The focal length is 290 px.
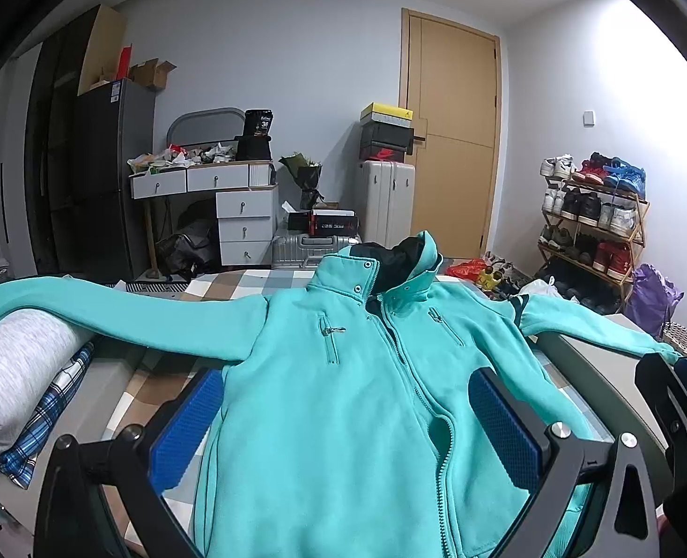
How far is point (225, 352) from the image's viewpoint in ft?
1.07

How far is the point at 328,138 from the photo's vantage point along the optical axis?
190.5 cm

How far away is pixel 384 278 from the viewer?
0.54 meters

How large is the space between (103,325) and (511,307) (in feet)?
2.19

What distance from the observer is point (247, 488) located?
0.576 ft

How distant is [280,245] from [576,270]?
1646 mm

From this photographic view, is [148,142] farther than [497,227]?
No

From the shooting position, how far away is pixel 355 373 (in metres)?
0.33

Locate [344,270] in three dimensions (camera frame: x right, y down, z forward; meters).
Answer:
(0.003, -0.015, 0.532)

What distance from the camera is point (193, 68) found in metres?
1.52

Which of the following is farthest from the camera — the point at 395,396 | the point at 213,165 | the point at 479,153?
the point at 479,153

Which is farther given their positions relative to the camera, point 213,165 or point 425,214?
point 425,214

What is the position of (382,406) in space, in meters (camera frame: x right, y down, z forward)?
(0.041, 0.135, 0.282)

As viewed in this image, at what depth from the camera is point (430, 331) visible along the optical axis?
435 millimetres

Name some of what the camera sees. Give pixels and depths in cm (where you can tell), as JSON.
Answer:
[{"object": "tall dark refrigerator", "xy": [111, 180], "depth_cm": 131.1}, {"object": "purple bag", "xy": [652, 297]}, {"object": "sleeve", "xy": [125, 316], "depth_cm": 27.8}, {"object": "pale grey hard-shell suitcase", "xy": [387, 203], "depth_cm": 164.0}, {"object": "folded grey cloth", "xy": [13, 372]}, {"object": "tan wooden door", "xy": [451, 124], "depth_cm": 194.6}]

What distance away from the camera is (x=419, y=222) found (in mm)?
2238

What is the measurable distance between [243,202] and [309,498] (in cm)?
162.3

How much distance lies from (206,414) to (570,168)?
1.79 meters
